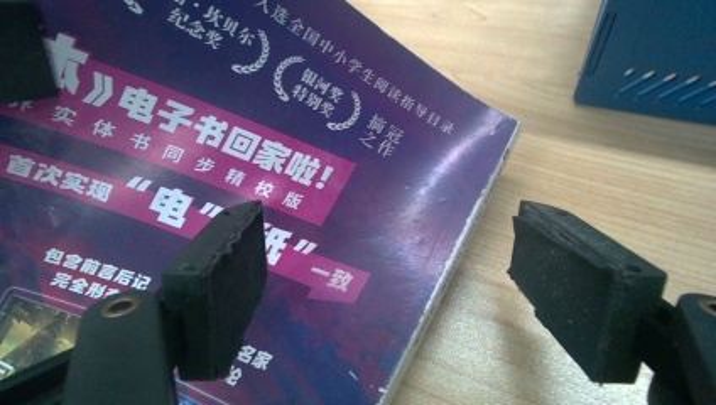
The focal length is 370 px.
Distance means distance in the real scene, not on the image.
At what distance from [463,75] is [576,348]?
14.2cm

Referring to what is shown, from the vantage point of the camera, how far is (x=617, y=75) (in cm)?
13.8

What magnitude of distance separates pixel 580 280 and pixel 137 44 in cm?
12.3

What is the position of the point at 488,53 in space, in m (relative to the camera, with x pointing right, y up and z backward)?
(0.067, 0.075, -0.185)

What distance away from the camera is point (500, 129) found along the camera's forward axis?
0.10 metres

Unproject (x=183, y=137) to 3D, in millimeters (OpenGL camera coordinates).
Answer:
(-50, 19, -106)

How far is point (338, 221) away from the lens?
0.325 feet

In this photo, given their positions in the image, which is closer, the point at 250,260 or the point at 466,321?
the point at 250,260

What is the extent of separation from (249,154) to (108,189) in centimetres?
4.3

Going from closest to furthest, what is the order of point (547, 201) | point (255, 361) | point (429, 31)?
point (255, 361), point (547, 201), point (429, 31)

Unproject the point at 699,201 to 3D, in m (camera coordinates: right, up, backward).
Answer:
(0.114, 0.000, -0.121)

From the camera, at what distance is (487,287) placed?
119mm

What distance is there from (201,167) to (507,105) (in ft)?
0.42

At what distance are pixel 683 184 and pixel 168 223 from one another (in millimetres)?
165

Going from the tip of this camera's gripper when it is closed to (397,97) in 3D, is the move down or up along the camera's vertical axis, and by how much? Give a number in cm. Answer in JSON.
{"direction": "up", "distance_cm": 3.6}

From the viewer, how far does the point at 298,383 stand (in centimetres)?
9.5

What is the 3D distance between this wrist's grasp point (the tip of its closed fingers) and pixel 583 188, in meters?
0.08

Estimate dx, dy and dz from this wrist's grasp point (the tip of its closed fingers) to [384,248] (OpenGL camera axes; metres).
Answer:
(-0.002, -0.006, 0.016)

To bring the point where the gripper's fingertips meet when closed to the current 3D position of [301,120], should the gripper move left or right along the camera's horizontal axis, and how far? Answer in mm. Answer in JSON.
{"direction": "left", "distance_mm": 25}

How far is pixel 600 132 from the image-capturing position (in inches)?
5.69

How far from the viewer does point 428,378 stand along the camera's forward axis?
0.11 meters

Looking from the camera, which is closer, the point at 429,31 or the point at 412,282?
the point at 412,282

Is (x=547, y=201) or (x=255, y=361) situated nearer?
(x=255, y=361)

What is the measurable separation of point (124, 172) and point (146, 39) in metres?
0.04

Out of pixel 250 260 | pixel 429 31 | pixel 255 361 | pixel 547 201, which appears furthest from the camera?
pixel 429 31

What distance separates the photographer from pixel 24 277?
107 millimetres

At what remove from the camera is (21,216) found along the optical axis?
10.6 cm
